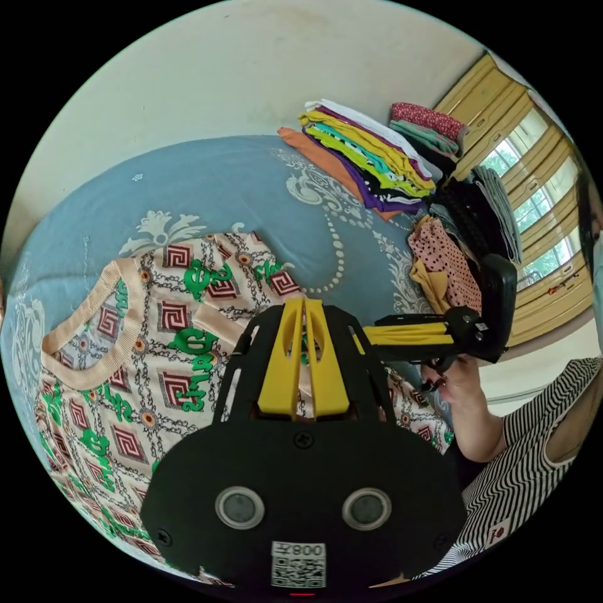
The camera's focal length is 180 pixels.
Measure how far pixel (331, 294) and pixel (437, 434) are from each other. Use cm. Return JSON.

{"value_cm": 36.0}

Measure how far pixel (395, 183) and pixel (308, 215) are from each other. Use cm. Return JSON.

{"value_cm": 24.7}

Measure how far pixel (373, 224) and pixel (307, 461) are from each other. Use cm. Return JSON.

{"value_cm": 47.1}

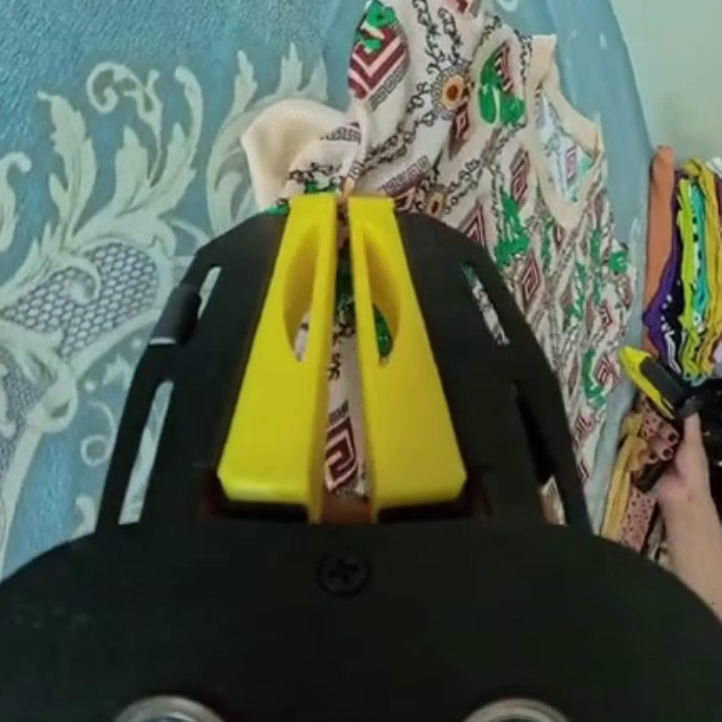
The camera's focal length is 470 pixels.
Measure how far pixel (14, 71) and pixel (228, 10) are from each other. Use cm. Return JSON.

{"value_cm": 8.8}

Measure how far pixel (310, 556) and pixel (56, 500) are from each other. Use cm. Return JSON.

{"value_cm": 12.6}

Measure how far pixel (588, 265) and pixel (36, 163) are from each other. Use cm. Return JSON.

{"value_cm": 54.9}

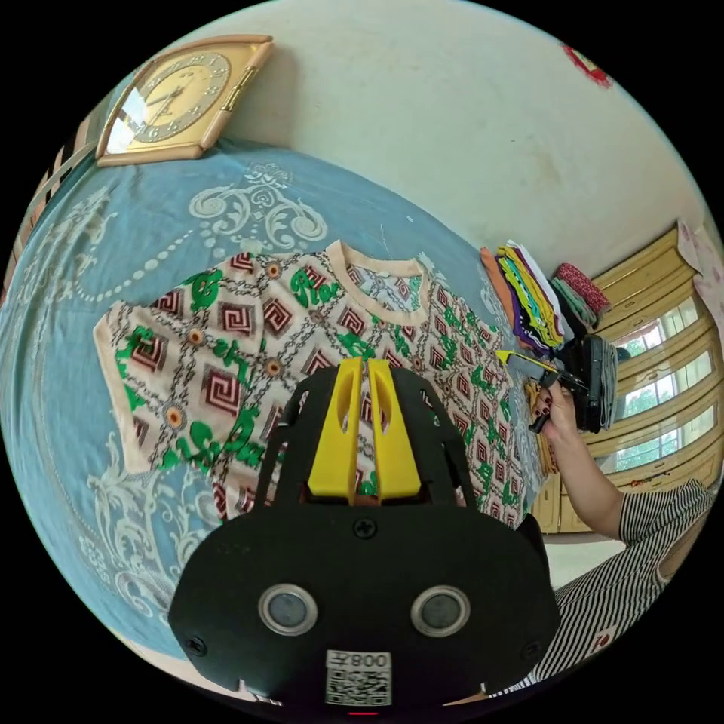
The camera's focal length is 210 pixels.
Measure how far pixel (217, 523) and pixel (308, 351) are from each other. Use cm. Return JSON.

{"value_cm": 21.3}

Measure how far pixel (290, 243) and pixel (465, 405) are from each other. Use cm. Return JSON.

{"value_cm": 41.6}

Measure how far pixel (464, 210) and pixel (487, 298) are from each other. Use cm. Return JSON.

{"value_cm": 35.6}

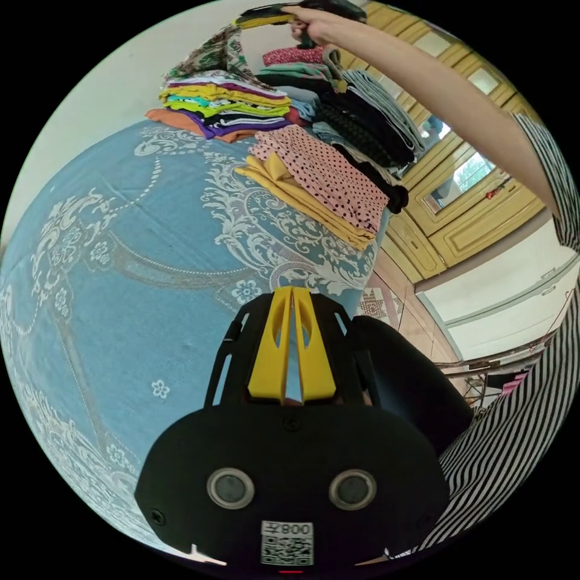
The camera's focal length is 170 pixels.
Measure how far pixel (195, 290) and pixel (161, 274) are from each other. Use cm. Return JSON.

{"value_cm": 6.6}

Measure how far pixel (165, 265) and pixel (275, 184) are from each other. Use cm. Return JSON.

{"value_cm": 30.2}

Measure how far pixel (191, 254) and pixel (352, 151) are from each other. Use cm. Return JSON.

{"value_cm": 77.8}

